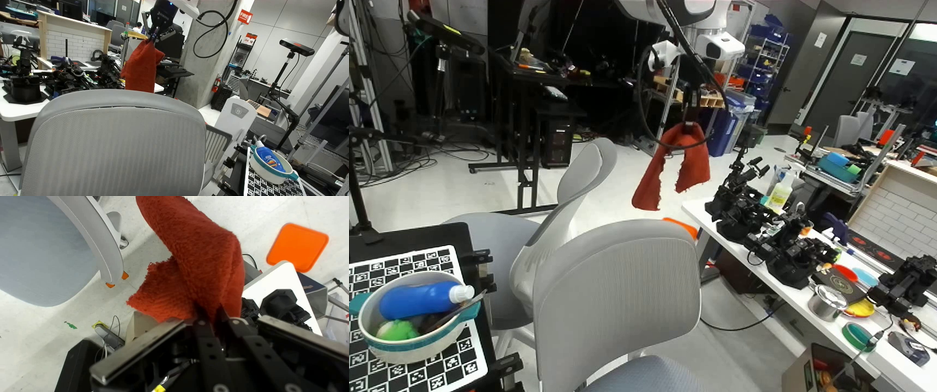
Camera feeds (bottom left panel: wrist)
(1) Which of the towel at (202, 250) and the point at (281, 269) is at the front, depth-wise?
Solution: the towel at (202, 250)
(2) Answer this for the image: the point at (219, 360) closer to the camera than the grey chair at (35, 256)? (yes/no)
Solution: Yes.
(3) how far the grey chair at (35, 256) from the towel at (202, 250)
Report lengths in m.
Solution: Close to 0.781 metres.
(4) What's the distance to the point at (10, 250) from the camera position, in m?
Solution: 0.703 metres from the camera.
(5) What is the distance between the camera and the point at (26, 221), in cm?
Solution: Roughly 67.0 centimetres from the viewpoint.
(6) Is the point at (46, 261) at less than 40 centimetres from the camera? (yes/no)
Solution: No.
